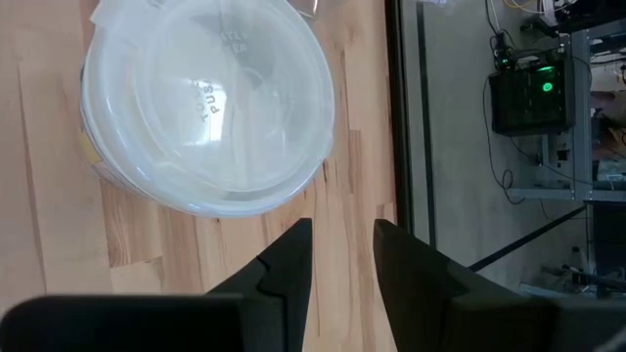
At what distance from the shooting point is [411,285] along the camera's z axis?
7.4 cm

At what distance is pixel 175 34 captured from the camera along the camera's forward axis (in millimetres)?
115

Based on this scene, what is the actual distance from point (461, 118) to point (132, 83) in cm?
254.1

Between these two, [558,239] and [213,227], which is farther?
[558,239]

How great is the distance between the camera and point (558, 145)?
2874mm

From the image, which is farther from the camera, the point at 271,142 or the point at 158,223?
the point at 158,223

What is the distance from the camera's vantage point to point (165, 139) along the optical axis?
114 mm

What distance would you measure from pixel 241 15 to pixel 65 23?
0.229 m

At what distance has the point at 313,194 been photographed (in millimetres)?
421

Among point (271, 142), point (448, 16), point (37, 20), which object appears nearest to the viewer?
point (271, 142)

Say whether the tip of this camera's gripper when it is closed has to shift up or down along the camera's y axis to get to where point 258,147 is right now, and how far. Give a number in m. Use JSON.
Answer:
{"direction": "up", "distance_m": 0.031}

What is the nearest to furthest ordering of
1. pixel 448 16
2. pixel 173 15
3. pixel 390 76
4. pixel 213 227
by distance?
pixel 173 15
pixel 213 227
pixel 390 76
pixel 448 16

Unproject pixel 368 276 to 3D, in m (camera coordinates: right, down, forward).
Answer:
(0.084, 0.151, 0.485)

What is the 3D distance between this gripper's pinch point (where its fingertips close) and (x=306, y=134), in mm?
56

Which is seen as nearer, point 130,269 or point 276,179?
point 276,179

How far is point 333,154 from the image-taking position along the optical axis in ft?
1.449

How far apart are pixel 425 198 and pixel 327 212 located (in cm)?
178.0

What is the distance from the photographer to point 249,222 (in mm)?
365

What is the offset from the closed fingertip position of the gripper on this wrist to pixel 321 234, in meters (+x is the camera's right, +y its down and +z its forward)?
(0.000, 0.058, 0.320)

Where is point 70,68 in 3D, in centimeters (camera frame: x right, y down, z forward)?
(-20.2, -9.0, 26.3)

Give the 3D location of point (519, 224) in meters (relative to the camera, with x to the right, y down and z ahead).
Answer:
(1.958, 0.448, 2.990)

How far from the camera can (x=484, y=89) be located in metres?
2.553

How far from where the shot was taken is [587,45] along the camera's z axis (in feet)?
7.676

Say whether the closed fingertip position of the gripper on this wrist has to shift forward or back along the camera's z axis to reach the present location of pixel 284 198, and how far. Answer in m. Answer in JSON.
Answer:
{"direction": "forward", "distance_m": 0.036}

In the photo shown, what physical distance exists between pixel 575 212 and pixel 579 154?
2.145 metres

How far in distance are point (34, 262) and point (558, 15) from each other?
384.2 centimetres

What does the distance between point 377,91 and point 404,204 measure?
0.188 m
